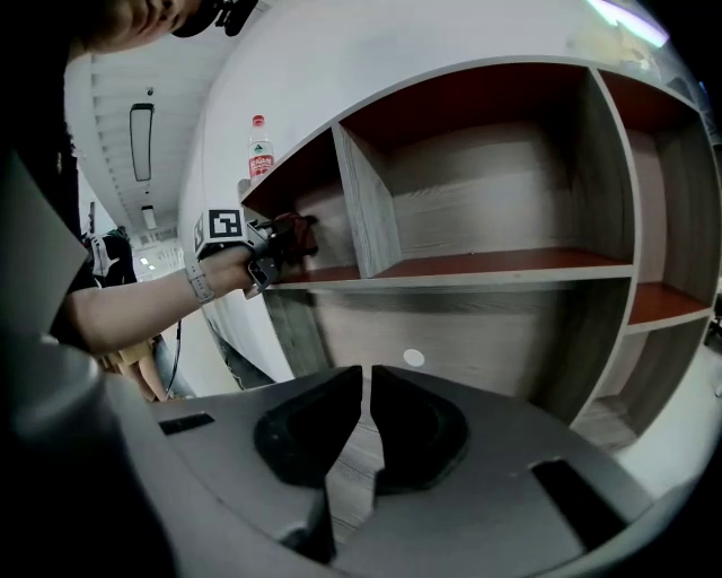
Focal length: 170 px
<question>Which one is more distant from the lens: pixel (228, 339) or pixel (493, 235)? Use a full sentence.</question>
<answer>Out of pixel (228, 339) and pixel (493, 235), the one further from the camera is pixel (228, 339).</answer>
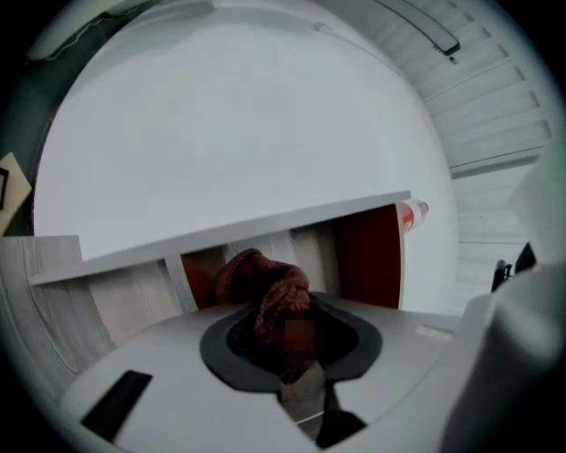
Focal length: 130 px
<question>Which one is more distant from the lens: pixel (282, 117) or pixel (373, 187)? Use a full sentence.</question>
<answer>Out of pixel (282, 117) and pixel (373, 187), the one further from the camera is pixel (373, 187).</answer>
